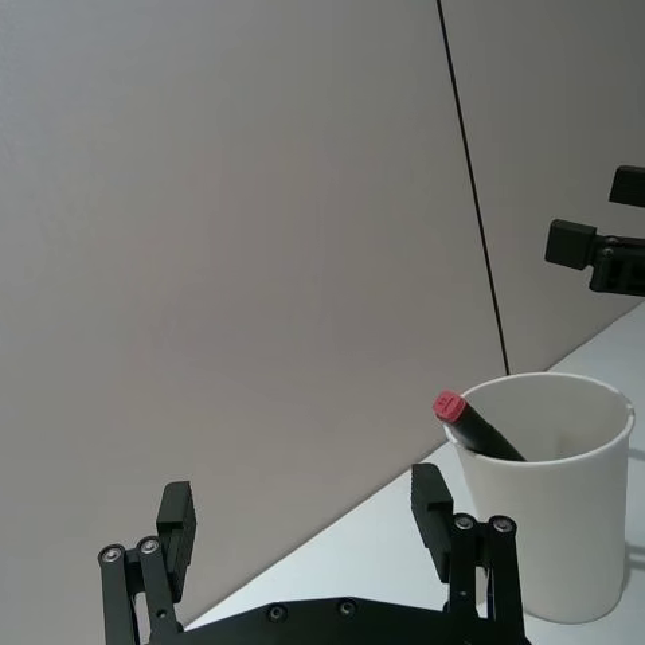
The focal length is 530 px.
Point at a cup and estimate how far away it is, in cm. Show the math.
Pixel: (567, 422)
Edge pixels: (527, 611), (542, 372)
Span in the image = √((542 - 527)² + (611 - 372)²) = 239 px
True span ≈ 13.1 cm
Distance = focal length × true span / span in the image = 530 × 13.1 / 239 = 29.1 cm
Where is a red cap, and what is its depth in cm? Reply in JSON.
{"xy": [448, 406], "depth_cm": 24.2}
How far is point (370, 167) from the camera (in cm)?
38.3
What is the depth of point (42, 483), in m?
0.29
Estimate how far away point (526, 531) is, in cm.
25.2
